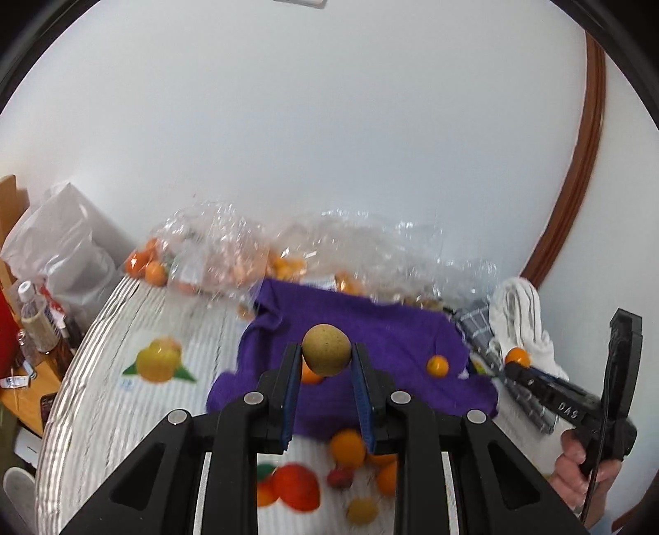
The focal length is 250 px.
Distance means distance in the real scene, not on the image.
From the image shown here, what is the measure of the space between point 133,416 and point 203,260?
8.68 inches

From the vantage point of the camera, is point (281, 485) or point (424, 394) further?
point (424, 394)

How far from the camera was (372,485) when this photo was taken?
0.190m

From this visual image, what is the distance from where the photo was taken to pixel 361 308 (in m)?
0.396

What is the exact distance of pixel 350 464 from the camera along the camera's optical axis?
0.627 ft

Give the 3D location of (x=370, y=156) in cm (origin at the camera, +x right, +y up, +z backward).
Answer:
(7.3, 22.1, -39.0)

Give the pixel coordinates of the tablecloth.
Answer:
(102,370)

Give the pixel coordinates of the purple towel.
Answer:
(382, 329)

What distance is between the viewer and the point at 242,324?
32.0 centimetres

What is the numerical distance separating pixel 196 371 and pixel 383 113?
463 millimetres

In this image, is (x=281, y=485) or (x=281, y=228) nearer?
(x=281, y=485)

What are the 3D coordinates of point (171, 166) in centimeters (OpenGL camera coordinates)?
(-26.9, 20.7, -34.3)

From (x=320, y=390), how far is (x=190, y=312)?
19.5cm

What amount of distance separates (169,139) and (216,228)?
19.9cm

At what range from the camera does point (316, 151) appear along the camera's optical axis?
37.5cm

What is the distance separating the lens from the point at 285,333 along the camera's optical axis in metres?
0.326

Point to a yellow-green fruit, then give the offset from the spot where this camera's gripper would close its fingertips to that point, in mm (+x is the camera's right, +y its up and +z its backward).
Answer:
(326, 348), offset (0, 6, 19)

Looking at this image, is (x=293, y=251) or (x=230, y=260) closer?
(x=230, y=260)

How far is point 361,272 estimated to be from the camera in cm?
42.5

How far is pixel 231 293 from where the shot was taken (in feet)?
1.049
